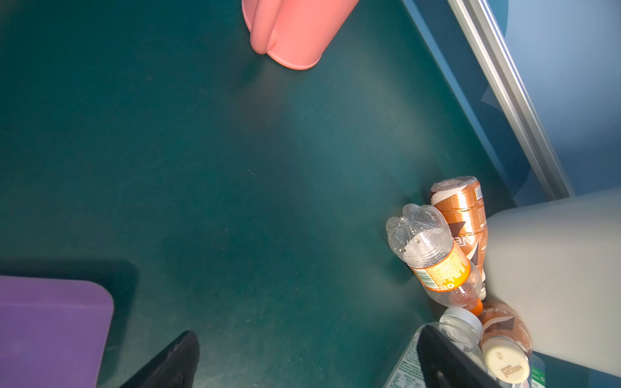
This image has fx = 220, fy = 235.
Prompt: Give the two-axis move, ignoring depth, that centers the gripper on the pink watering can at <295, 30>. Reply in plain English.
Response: Move 0.7 centimeters to the left and 13.4 centimeters up to align with the pink watering can at <295, 30>.

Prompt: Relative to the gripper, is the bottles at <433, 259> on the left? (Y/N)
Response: N.

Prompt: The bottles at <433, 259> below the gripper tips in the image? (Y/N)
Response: N.

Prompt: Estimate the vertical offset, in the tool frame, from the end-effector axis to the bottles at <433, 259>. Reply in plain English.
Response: The gripper's vertical error to the bottles at <433, 259>, expressed in its own frame, is 5.6 centimeters down.

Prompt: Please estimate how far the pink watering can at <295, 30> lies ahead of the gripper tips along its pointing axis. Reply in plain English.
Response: I'd say 17.4 centimeters.

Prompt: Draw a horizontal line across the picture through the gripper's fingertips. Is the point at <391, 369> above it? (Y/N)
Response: N.

